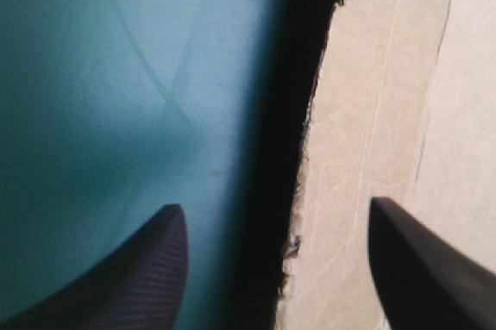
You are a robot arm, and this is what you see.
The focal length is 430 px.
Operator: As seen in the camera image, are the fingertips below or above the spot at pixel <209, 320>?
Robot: above
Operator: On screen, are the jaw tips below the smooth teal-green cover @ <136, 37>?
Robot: yes
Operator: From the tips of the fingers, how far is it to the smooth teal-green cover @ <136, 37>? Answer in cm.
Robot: 9.6
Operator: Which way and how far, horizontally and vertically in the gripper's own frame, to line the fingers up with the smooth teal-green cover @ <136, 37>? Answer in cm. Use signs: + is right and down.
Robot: [-5.4, -4.3]
